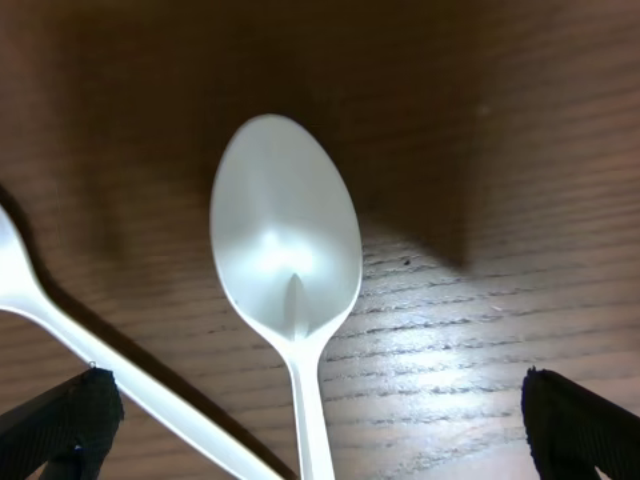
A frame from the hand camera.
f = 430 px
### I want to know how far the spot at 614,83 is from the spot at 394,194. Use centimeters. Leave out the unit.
5.9

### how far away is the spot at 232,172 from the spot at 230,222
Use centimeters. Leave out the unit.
1.2

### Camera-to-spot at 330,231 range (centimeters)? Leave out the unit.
10.6

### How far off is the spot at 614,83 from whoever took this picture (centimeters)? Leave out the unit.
10.4

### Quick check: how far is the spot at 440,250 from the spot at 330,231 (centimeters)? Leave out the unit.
3.3

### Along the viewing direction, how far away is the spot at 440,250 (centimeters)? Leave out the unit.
11.8

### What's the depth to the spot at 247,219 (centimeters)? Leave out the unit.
10.4

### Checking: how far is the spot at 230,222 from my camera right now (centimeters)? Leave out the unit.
10.4

